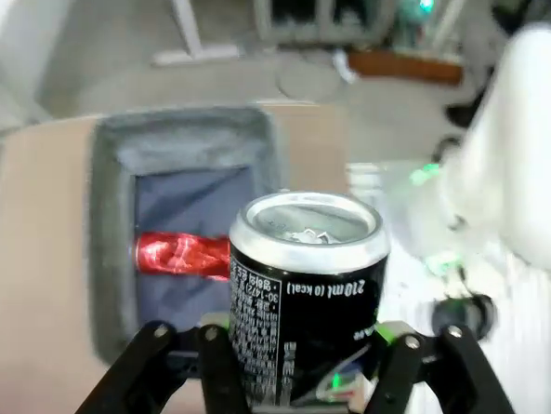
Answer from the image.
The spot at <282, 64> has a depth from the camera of 159 centimetres.
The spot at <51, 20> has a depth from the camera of 154 centimetres.
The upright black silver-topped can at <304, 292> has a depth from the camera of 8 centimetres.
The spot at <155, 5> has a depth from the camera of 174 centimetres.
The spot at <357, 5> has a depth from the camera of 141 centimetres.
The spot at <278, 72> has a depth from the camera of 157 centimetres.
